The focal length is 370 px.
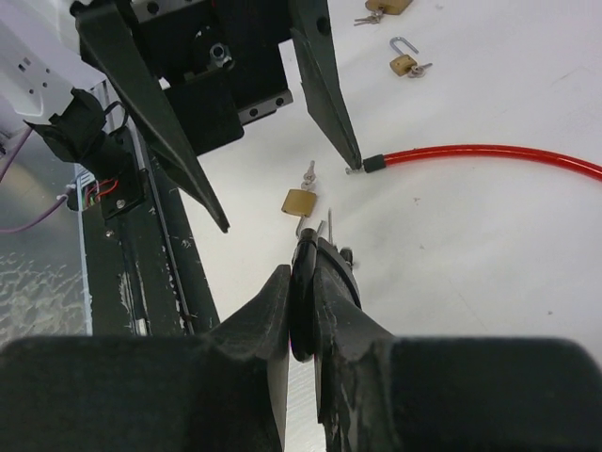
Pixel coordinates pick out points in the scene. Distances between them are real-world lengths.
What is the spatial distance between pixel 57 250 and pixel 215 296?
301mm

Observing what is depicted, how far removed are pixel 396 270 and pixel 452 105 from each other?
24.0 centimetres

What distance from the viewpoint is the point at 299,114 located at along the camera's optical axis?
552 mm

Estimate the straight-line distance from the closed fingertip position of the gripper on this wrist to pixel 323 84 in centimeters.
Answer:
11.7

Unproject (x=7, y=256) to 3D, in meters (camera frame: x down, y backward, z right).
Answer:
(0.043, -0.590, -0.481)

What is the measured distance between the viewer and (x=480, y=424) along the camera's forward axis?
1.18 inches

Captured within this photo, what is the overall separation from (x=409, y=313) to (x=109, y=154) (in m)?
0.497

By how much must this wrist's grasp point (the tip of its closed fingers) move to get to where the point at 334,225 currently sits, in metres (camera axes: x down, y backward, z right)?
(-0.024, -0.290, 0.036)

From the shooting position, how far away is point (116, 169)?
58.6 cm

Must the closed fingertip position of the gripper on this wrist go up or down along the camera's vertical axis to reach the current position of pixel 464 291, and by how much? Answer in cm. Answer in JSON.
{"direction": "down", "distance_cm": 4.1}

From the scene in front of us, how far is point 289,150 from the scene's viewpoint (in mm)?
522

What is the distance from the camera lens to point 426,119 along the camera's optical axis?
0.476 m

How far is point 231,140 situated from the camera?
0.831 feet

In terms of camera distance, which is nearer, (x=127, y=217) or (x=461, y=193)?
(x=461, y=193)

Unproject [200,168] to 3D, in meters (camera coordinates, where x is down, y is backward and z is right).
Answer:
(-0.033, -0.196, -0.055)

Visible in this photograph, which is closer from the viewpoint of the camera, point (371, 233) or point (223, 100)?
point (223, 100)

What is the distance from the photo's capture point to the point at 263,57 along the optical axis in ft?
0.756

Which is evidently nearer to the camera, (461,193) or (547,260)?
(547,260)

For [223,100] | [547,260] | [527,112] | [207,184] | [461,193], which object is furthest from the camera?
[527,112]

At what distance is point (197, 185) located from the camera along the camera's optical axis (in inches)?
7.63

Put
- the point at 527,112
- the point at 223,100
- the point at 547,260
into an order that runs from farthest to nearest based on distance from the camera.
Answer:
1. the point at 527,112
2. the point at 547,260
3. the point at 223,100

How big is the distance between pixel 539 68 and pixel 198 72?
0.448m

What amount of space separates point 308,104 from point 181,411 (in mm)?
240

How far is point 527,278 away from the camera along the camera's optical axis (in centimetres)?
34.7

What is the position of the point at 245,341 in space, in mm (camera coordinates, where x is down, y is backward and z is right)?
(23, -75, -12)

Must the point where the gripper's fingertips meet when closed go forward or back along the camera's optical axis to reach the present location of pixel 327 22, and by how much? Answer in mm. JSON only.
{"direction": "forward", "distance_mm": 56}

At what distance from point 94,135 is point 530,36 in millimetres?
624
